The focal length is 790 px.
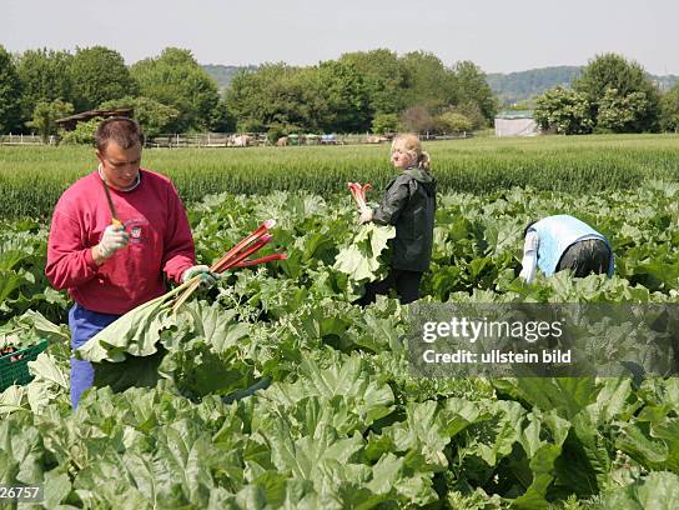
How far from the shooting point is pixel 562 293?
4.86 m

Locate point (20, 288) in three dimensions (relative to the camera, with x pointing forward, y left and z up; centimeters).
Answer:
(759, 305, -32)

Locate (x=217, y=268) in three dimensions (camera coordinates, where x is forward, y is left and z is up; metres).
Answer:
(3.61, 0.55, -0.06)

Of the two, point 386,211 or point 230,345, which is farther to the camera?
point 386,211

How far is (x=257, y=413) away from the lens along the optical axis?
9.51 feet

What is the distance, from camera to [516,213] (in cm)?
1145

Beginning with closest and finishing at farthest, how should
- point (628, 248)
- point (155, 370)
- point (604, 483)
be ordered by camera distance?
point (604, 483)
point (155, 370)
point (628, 248)

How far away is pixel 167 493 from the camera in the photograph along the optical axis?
2100 mm

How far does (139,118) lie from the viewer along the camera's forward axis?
61.7 meters

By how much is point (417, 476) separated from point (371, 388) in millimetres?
700

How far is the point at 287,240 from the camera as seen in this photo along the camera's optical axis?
327 inches

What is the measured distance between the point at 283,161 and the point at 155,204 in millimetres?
16475

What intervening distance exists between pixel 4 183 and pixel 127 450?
1436 cm

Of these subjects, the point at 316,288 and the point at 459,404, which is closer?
the point at 459,404

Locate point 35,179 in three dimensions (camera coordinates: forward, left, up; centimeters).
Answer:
(1580, 606, 151)

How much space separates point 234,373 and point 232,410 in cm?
66

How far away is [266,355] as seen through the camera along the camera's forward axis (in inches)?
156

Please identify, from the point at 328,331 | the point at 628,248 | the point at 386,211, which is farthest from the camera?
the point at 628,248

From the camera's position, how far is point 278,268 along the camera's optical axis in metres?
8.24

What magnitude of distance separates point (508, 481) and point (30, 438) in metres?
1.72

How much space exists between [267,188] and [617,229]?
10.6 meters

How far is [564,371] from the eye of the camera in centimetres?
335

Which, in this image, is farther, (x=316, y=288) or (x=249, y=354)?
(x=316, y=288)
